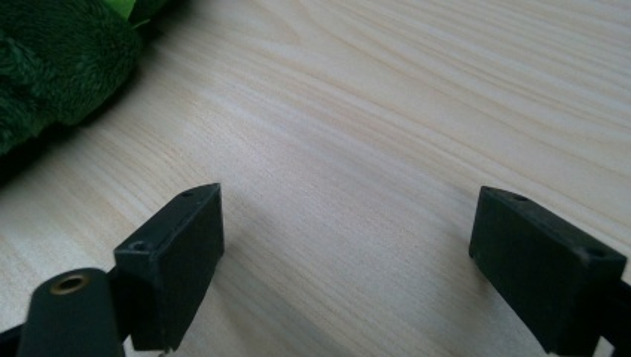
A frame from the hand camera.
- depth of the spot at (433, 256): 10 centimetres
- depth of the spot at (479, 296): 10 centimetres
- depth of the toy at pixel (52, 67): 11 centimetres
